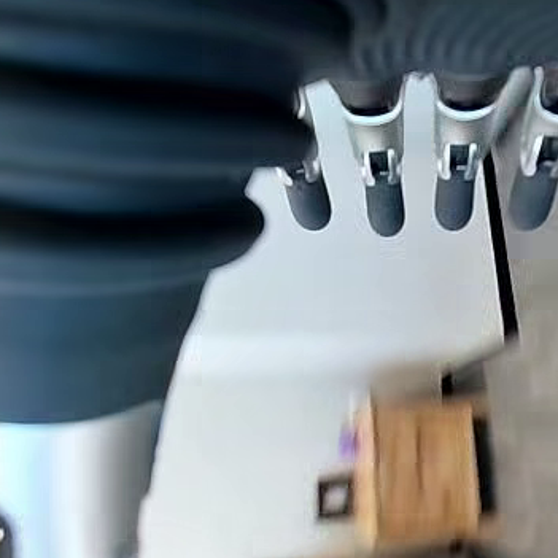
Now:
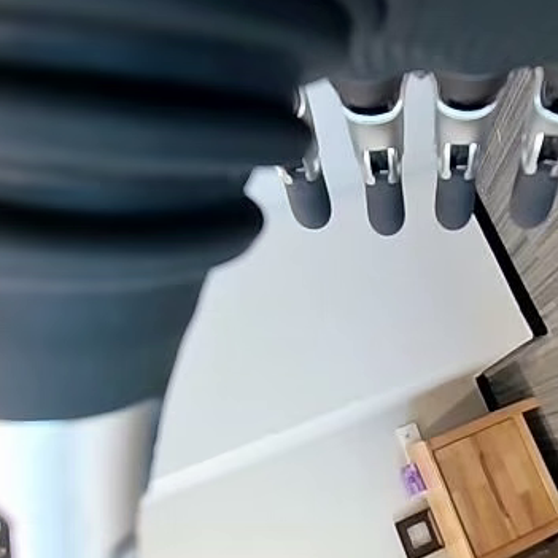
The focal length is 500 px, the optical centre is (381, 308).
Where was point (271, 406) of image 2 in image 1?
[232, 312]
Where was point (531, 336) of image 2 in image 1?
[502, 333]
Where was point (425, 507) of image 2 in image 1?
[350, 478]
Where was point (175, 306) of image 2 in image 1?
on the gripper
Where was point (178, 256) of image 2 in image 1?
on the gripper
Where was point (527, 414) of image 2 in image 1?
[474, 417]
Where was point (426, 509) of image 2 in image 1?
[351, 480]
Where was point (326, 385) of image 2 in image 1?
[291, 312]
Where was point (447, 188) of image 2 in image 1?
on the gripper
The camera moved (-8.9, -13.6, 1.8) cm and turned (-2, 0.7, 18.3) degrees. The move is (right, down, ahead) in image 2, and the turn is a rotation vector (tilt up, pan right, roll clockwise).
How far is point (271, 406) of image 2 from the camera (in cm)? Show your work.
Match in image 1: (232, 312)
Lens distortion: small
Corrected for the turn = (232, 312) rotated by (2, -0.7, -18.3) degrees = (232, 342)
Disparity in y = 342 − 406 = -64 px
Pixels from centre = 342 − 308 = 34 px
Depth = (focal length × move down − pixels from centre × move ahead) / disparity = (500 × (-13.6) − 34 × 1.8) / (-64) = (-6800 − 61.2) / (-64) = -6861.2 / (-64) = 107.2 cm
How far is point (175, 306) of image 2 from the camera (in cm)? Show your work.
Match in image 1: it moves with the camera, so can't triangulate
Estimated depth ≈ 8.1 cm
